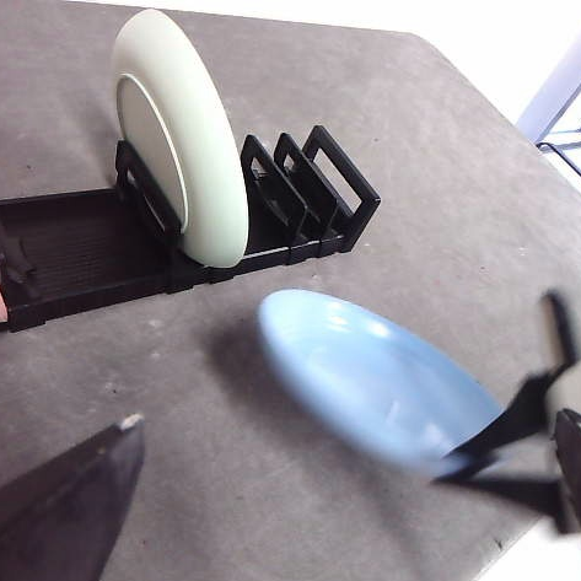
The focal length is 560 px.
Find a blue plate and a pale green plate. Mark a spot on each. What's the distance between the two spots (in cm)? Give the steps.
Blue plate: at (365, 376), depth ≈ 44.2 cm
Pale green plate: at (181, 135), depth ≈ 36.5 cm
Difference in the image plane ≈ 20.8 cm
Depth difference = 44.2 - 36.5 = 7.7 cm
Straight-line distance = √(difference in the image plane² + depth difference²) = √(20.8² + 7.7²) = 22.2 cm
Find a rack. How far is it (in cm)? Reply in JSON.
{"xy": [73, 247], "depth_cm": 47.2}
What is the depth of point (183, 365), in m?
0.450
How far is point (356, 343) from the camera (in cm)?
46.2
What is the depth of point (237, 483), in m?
0.405
